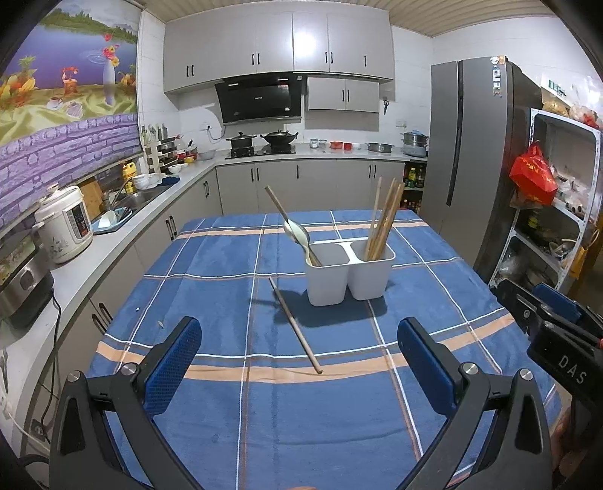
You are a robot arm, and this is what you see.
Report the point-to-point distance between pixel (342, 260) and pixel (376, 121). [m] Reply in plain English.
approx 2.70 m
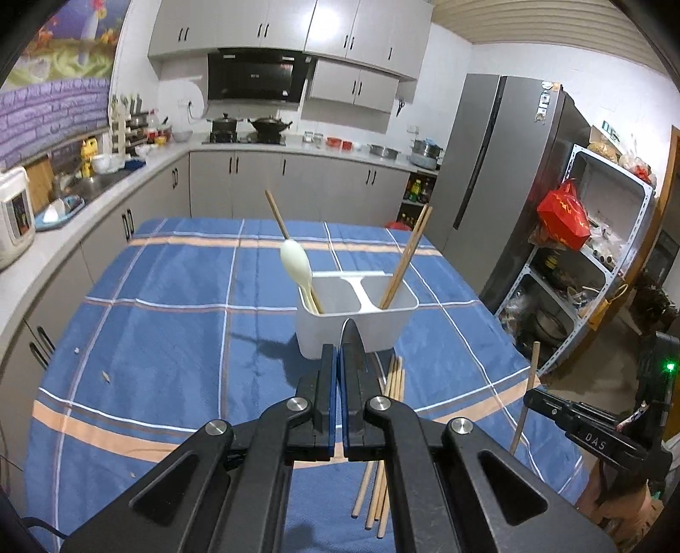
Report the point-to-point distance between pixel (417, 203) and pixel (423, 123). [m] Reply in plain English.
approx 1.00 m
